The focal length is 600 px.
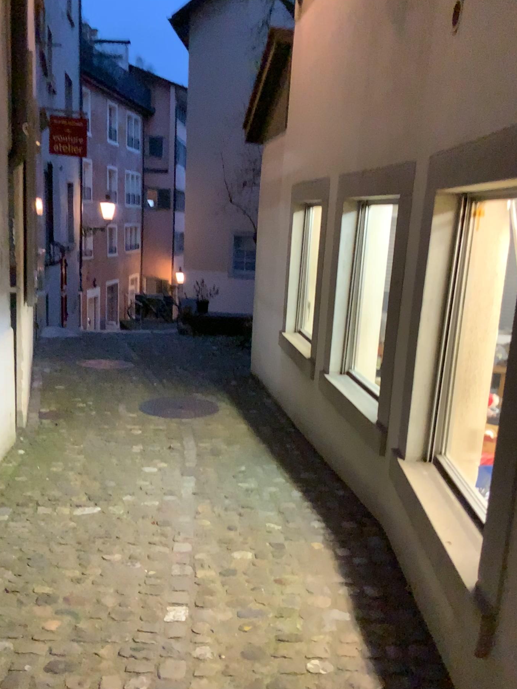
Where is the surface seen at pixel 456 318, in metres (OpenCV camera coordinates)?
(0.85, -0.11, 2.56)

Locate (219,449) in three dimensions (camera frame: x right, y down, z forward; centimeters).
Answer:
(-27, 72, 410)

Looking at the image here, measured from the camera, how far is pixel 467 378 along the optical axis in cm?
254

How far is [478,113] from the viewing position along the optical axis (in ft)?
6.31

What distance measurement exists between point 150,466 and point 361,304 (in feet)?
5.44

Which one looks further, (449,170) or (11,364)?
(11,364)

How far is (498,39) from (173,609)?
86.6 inches

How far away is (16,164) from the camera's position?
3764 millimetres

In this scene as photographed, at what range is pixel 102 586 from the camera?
7.74 feet

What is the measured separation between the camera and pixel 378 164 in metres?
3.14

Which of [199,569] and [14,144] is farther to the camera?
[14,144]

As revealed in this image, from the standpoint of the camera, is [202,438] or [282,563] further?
[202,438]

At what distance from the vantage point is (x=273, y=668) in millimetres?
1925

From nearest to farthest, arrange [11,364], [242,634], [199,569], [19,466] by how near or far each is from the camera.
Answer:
[242,634] → [199,569] → [19,466] → [11,364]

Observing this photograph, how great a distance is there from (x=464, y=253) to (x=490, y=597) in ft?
4.60

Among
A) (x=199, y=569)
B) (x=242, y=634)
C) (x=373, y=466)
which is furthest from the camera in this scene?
(x=373, y=466)

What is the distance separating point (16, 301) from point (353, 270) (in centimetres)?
221

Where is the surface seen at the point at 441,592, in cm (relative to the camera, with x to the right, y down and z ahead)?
(61, 82, 200)

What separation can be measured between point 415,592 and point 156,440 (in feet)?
7.55

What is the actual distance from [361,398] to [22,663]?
213cm

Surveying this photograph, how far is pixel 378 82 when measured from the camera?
3.14 m

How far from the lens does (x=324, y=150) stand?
4.19m

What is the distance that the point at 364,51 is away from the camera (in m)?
3.37
